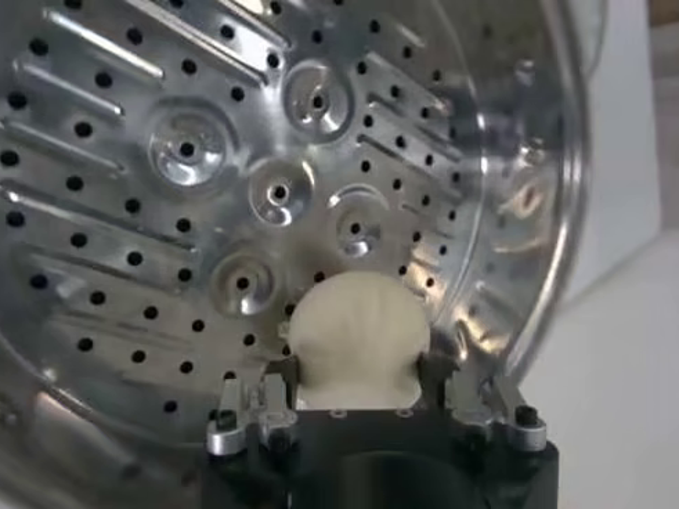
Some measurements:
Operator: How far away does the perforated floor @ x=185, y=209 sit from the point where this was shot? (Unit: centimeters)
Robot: The camera is 22.3cm from the perforated floor @ x=185, y=209.
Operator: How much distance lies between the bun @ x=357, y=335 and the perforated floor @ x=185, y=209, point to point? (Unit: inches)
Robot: About 4.2in.
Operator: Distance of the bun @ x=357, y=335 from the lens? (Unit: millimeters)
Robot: Maybe 232mm.
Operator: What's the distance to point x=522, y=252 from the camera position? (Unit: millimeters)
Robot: That's 278mm.
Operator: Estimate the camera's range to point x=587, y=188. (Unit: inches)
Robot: Roughly 9.8in.
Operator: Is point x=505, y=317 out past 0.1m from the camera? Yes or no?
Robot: Yes
